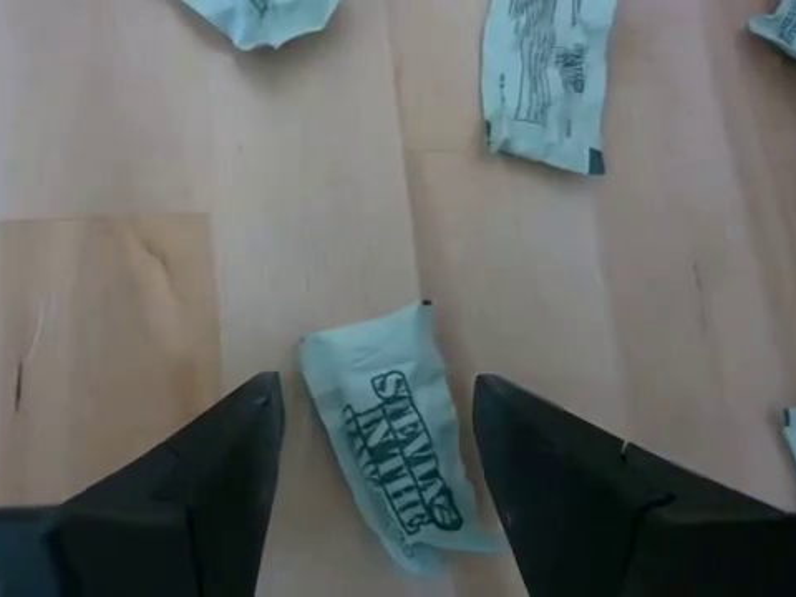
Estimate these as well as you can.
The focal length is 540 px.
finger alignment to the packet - 0.2 cm right, 0.6 cm down
